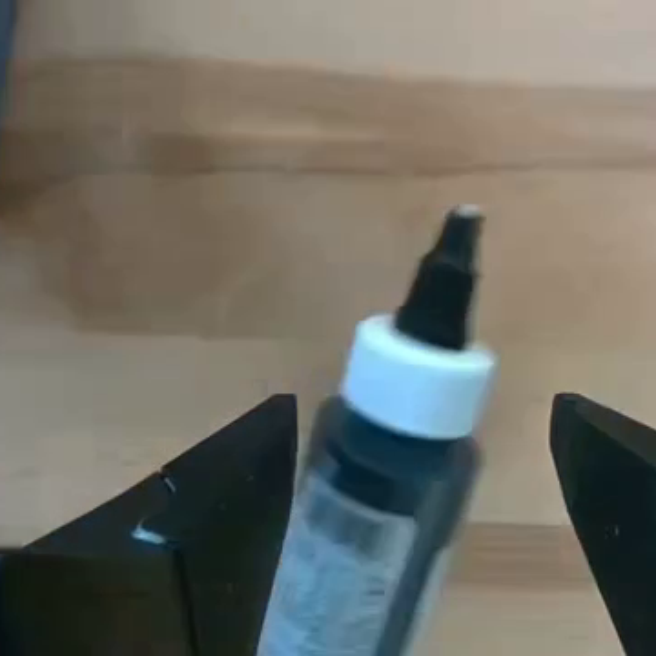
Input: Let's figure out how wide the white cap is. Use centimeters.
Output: 1.6 cm.
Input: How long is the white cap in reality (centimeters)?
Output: 2.7 cm.
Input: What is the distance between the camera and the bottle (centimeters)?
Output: 10.7 cm.
